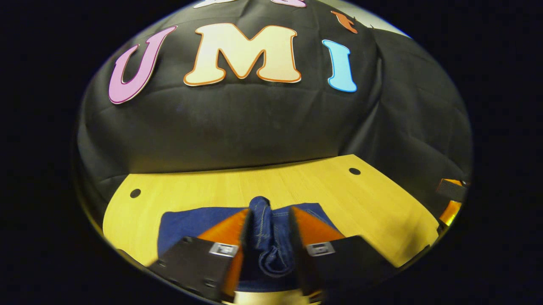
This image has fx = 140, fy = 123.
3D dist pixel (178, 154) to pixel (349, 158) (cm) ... 69.2
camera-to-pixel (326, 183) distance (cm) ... 41.0
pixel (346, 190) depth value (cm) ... 36.7
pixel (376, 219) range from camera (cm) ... 24.3
